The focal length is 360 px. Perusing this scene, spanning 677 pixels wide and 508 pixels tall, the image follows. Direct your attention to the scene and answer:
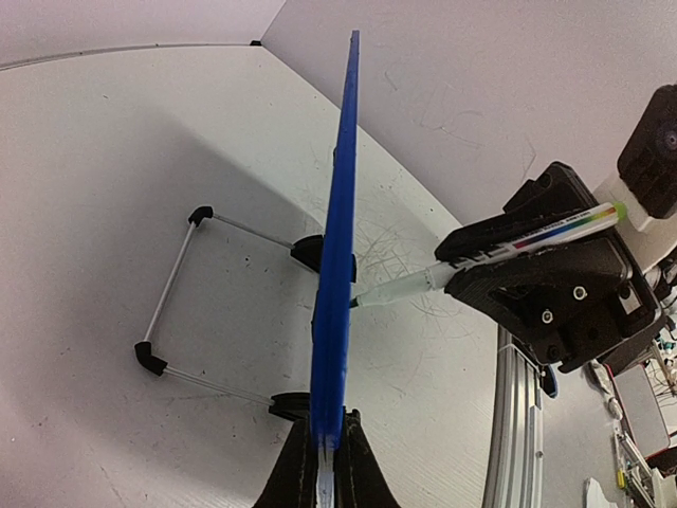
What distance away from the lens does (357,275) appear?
0.41 metres

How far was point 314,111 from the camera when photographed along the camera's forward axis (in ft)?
2.08

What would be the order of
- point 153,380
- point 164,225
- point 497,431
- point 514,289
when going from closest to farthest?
point 514,289, point 153,380, point 164,225, point 497,431

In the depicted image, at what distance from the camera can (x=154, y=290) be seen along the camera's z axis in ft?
0.82

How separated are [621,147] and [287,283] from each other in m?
0.70

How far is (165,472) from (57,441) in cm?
6.9

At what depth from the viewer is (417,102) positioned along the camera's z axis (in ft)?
2.23

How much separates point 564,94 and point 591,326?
2.051 ft

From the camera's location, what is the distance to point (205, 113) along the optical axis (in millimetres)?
429

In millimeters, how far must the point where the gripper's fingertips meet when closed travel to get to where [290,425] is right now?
175

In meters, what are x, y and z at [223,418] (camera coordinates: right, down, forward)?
(-0.073, 0.117, 0.221)

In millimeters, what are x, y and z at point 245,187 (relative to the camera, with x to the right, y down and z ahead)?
(-92, -65, 385)

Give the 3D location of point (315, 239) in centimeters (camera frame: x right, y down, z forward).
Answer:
(-1.4, -0.8, 36.7)

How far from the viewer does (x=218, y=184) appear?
0.36 meters

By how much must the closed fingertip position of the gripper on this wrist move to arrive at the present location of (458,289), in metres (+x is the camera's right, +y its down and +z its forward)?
(0.048, -0.036, 0.035)

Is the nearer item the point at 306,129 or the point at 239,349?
the point at 239,349

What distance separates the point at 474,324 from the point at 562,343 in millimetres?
374

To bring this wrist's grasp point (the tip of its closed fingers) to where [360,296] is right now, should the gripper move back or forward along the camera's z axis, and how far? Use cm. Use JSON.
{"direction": "forward", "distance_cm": 4.8}

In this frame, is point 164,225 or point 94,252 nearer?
point 94,252

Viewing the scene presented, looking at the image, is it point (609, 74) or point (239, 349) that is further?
point (609, 74)

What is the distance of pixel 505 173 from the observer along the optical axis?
668 mm

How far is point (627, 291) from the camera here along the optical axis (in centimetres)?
13.2

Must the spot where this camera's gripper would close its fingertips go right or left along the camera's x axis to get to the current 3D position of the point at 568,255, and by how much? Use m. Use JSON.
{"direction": "right", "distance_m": 0.097}

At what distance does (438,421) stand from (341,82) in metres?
0.67

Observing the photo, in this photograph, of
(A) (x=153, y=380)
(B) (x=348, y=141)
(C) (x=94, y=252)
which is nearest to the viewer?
(B) (x=348, y=141)

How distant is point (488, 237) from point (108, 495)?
238mm

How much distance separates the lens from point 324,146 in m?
0.56
